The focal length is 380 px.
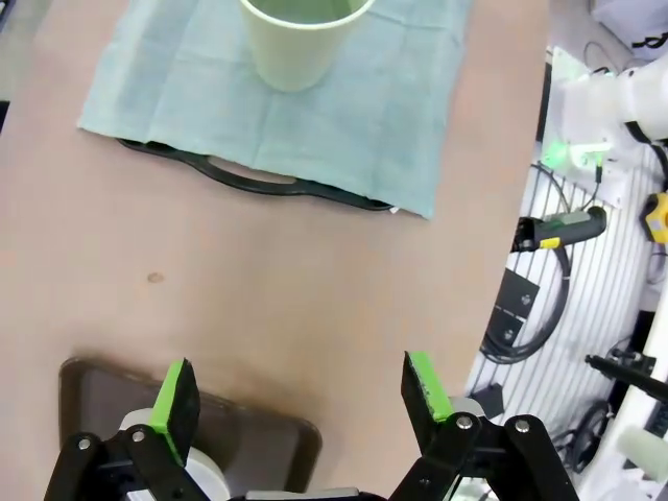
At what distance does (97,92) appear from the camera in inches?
11.93

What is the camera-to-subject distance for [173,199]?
1.108ft

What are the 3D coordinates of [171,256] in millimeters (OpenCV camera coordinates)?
(-148, -2, 344)

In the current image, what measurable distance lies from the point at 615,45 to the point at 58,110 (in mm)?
1829

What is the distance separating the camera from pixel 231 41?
1.047ft

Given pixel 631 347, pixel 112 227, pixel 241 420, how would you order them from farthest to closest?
pixel 631 347 > pixel 241 420 > pixel 112 227

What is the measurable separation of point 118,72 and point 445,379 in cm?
47.4

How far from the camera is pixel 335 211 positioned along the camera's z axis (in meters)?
0.36

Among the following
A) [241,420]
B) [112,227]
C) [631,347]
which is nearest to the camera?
[112,227]

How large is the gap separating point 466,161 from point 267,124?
8.19 inches

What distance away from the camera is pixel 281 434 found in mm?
378

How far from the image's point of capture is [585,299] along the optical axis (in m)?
0.59

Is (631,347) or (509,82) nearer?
(509,82)

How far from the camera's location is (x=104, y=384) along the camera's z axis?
0.34 metres

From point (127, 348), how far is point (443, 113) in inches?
15.82

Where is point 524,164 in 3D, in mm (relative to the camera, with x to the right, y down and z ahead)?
(229, -109, 388)

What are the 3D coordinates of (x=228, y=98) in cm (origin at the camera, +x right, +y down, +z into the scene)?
(-9.1, -14.9, 32.4)

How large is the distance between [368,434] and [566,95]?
23.86 inches

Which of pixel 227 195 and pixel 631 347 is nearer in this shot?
pixel 227 195

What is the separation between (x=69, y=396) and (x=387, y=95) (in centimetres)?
45.8

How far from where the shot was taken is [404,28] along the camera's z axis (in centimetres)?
33.9

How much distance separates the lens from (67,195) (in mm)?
319

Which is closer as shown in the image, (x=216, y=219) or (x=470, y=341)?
(x=216, y=219)
